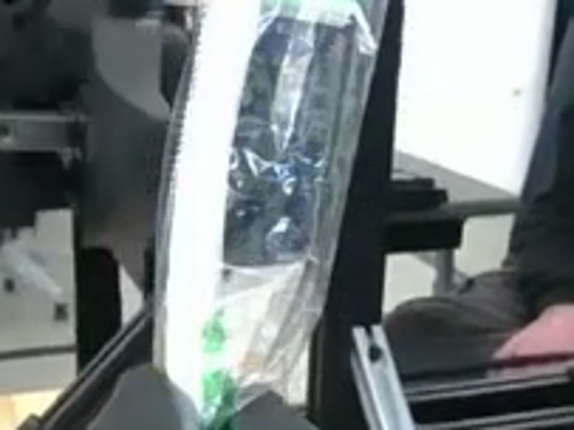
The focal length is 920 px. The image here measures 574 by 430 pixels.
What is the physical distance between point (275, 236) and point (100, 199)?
0.135m

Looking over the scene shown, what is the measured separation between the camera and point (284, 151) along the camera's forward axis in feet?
0.314

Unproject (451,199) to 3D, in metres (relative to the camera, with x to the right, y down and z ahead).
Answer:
(0.175, -0.016, 1.073)

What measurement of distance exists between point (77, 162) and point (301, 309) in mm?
151

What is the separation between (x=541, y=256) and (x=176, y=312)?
1.311 m

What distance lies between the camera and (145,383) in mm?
103

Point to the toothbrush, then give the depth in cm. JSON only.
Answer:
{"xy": [272, 165], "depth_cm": 9.5}

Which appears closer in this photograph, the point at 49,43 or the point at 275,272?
the point at 275,272

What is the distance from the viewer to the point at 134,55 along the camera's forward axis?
0.214m

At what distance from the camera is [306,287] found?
9.8 cm

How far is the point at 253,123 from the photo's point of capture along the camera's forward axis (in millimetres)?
94

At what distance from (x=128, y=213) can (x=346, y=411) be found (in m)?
0.408

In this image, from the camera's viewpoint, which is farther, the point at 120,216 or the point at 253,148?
the point at 120,216

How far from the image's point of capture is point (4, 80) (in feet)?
0.769

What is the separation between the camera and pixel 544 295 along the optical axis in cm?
132.2

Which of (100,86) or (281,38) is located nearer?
(281,38)

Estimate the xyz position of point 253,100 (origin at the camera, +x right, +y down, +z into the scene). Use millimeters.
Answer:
(-4, -12, 94)

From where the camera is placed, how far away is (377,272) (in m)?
0.585
